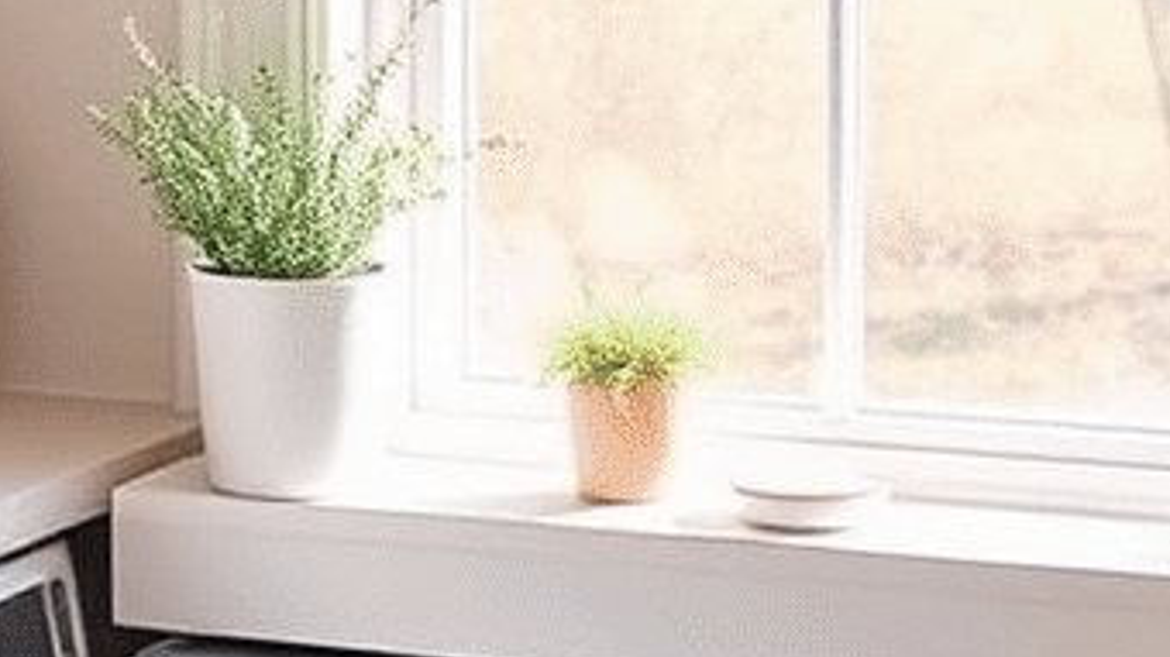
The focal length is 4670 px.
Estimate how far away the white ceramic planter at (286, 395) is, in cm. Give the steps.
Opposite edges: (286, 278), (286, 498)
Real size ~ 14.0 cm
Size in pixels = 498 - 278 = 220 px
Depth = focal length * real size / size in pixels = 4670 * 14.0 / 220 = 297.2 cm
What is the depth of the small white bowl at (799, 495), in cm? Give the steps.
Opposite edges: (731, 481), (881, 493)
Real size ~ 9.4 cm
Size in pixels = sqrt((881 - 731)**2 + (493 - 481)**2) = 150 px
Depth = focal length * real size / size in pixels = 4670 * 9.4 / 150 = 292.7 cm
